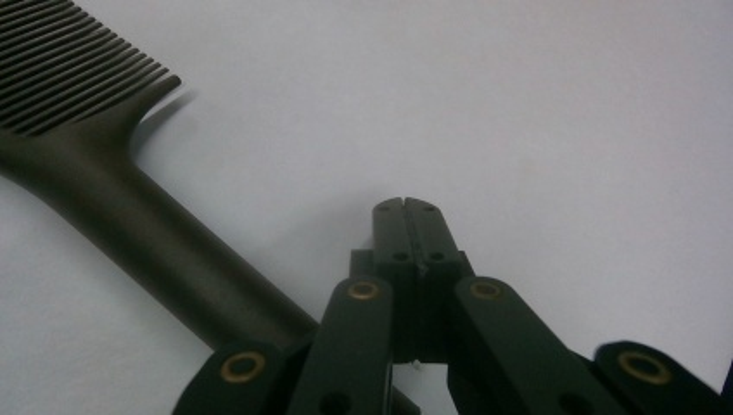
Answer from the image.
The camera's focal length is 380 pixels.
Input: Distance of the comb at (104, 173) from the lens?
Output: 0.087 m
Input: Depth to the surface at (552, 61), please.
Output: 0.163 m
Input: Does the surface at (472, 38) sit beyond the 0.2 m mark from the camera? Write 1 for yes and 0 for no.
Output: 0
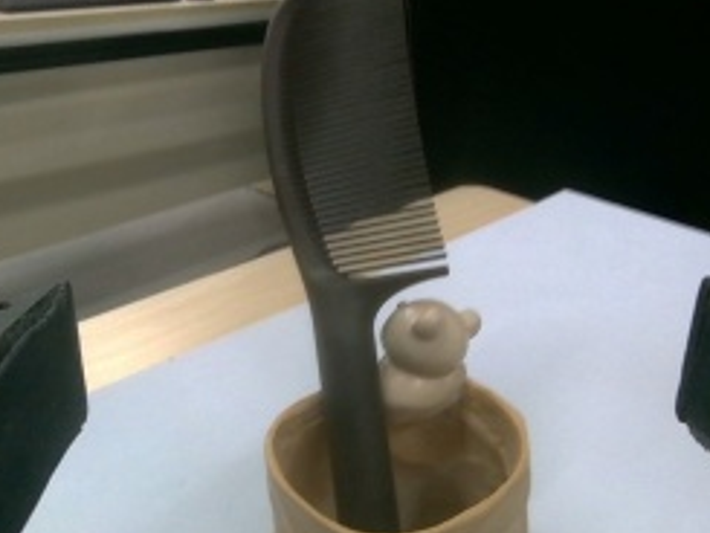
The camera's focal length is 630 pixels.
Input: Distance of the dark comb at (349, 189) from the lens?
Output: 0.194 m
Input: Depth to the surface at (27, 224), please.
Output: 1.306 m
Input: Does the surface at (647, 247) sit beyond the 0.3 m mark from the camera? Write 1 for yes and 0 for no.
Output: 1
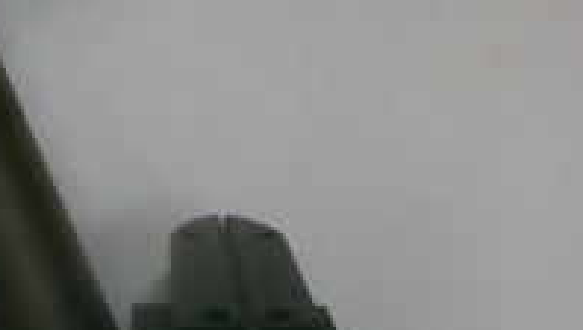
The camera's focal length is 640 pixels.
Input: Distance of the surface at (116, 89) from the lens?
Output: 0.117 m
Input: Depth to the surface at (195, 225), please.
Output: 0.111 m
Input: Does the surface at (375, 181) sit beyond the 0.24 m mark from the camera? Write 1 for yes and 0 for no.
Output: 0
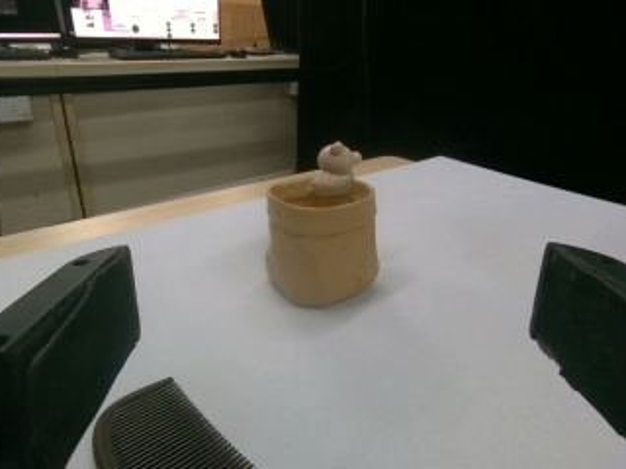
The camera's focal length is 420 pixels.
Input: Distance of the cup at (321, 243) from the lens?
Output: 0.275 m
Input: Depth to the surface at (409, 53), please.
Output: 1.065 m
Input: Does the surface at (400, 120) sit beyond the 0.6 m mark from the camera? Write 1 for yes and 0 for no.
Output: 1
